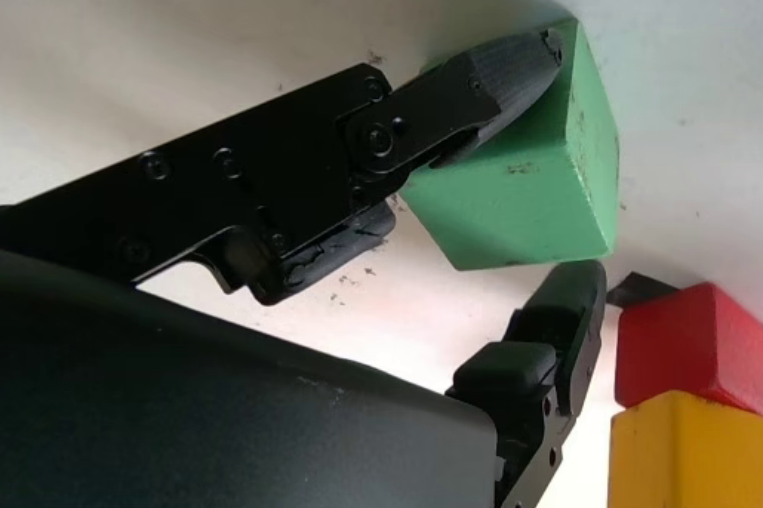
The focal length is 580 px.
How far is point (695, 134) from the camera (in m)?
0.180
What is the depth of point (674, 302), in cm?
24.9
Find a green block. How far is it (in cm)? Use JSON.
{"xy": [525, 197], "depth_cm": 14.3}
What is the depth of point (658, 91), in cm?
16.9
